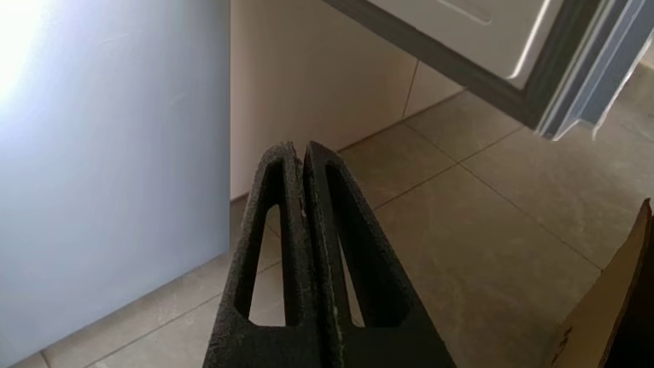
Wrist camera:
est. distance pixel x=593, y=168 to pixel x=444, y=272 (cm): 63
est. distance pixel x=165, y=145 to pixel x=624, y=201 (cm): 128
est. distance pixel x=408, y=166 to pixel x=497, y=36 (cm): 114
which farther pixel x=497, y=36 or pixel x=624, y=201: pixel x=624, y=201
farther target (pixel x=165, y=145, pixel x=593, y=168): pixel x=593, y=168
